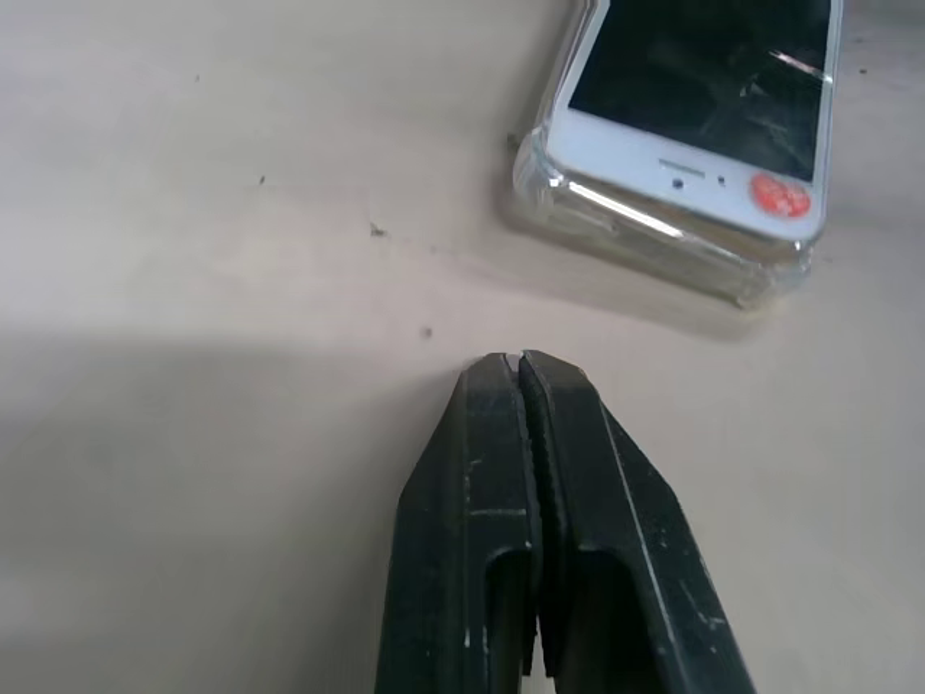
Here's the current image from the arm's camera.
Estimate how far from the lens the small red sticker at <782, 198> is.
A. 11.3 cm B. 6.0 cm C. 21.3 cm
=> A.
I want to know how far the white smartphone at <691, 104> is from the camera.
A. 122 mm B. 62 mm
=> A.
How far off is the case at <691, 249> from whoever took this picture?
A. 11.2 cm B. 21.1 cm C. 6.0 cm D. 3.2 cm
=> A.
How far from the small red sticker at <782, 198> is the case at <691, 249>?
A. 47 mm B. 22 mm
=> B.
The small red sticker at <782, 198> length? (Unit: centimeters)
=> 1.2 cm
